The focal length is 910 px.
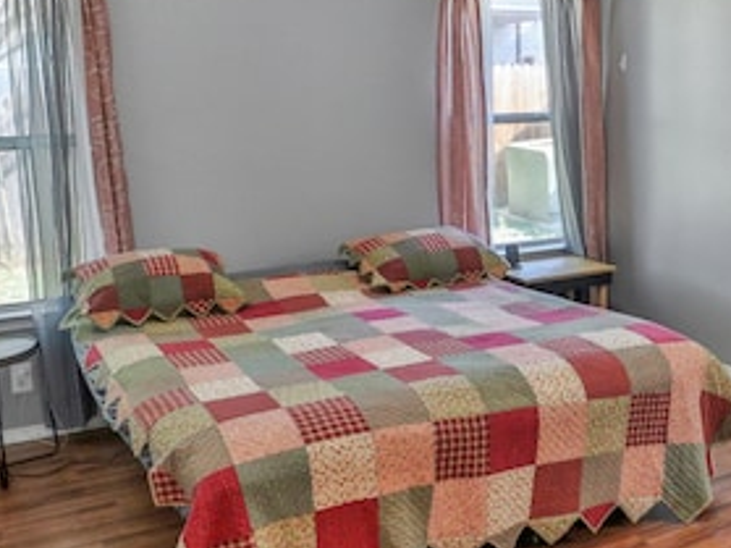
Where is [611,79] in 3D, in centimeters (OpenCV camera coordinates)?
(142, -111, 504)

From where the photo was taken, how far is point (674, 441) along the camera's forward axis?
3.00m

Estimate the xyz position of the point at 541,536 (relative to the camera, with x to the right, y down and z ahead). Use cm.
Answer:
(56, 83, 288)

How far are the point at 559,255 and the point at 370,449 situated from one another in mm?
2771

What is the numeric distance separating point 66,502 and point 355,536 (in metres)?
1.43

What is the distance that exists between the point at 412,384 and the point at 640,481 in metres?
0.86

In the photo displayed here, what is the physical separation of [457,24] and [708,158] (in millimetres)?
1456

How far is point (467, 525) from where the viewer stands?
2.75 meters

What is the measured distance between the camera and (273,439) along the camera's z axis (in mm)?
2543

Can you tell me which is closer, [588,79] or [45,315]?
[45,315]

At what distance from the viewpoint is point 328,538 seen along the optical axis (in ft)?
8.50

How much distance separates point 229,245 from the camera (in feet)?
14.5

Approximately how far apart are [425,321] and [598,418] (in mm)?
942

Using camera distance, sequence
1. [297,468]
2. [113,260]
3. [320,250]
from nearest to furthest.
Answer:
[297,468], [113,260], [320,250]

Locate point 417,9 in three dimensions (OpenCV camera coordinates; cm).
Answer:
(28, -136, 461)

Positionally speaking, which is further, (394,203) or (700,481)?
(394,203)

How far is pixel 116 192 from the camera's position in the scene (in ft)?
13.5

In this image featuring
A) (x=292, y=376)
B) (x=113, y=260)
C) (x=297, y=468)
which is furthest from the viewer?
(x=113, y=260)

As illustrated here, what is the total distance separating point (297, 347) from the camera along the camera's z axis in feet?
11.0

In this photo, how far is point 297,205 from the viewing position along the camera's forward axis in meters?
4.52

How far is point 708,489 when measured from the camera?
9.86 ft

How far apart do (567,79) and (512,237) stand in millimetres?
941

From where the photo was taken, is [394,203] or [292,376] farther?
[394,203]
